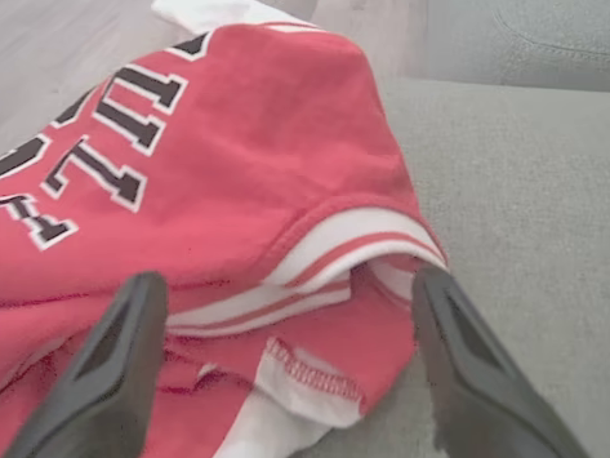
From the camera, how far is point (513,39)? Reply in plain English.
Measured from the camera, point (513,39) is 61.1 centimeters away.
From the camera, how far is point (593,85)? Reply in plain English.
Measured from the camera, point (593,85) is 57.8 centimeters away.
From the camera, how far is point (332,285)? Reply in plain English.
Measured from the camera, point (332,285) is 22.2 centimeters away.
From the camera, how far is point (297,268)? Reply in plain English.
Measured from the camera, point (297,268) is 18.8 centimeters away.
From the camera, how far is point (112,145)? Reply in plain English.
Measured from the camera, point (112,145) is 21.4 centimeters away.
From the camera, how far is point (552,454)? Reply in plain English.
Measured from the camera, point (552,454) is 7.0 centimeters away.
